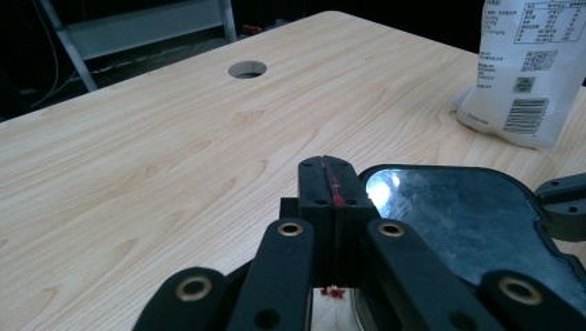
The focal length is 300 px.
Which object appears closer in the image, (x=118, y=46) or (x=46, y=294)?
(x=46, y=294)

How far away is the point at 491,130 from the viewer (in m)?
0.27

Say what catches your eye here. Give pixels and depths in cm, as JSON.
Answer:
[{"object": "jar lid", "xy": [456, 207], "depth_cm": 11.6}]

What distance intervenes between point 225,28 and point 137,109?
1.44 metres

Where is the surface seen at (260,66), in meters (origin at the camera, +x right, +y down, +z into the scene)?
(-0.043, -0.129, 0.390)

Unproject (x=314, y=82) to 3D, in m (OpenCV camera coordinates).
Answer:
(0.025, -0.100, 0.359)

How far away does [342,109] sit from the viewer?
1.040 feet

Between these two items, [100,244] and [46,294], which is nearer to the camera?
[46,294]

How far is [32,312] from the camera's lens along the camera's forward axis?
0.17 metres

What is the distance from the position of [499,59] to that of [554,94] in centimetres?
5.2

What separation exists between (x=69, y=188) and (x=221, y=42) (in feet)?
5.02

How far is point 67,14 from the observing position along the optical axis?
121.1 centimetres

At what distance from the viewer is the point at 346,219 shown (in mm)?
80

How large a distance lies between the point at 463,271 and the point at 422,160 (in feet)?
0.64

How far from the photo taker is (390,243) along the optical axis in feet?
0.22

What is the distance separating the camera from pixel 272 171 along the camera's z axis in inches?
10.00

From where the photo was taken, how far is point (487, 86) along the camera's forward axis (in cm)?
24.6

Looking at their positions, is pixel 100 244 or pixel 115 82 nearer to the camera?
pixel 100 244
